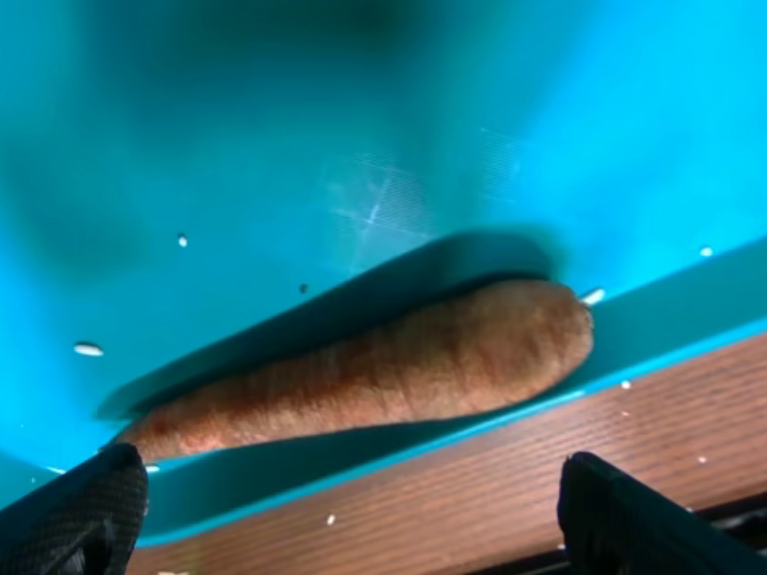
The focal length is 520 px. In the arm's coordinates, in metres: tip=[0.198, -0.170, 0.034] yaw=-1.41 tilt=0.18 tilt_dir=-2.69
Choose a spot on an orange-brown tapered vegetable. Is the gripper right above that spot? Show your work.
Orange-brown tapered vegetable: pixel (468, 356)
Spot straight below the gripper: (345, 383)
Error right in the picture ≈ 0.025 m
Error up in the picture ≈ 0.010 m
Picture right, in the arm's axes = (cos(yaw), sin(yaw)) = (cos(-1.41), sin(-1.41)) = (0.160, -0.987)
Picture up, in the arm's axes = (-sin(yaw), cos(yaw)) = (0.987, 0.160)
Move = error right × picture right + error up × picture up = 0.025 × (0.160, -0.987) + 0.010 × (0.987, 0.160) = (0.014, -0.023) m
Target = tip + move = (0.198, -0.170) + (0.014, -0.023) = (0.212, -0.193) m
Distance to move = √(0.014² + (-0.023)²) = 0.027 m
Lined up (within 0.02 m)? 0.027 ≥ 0.02, so no
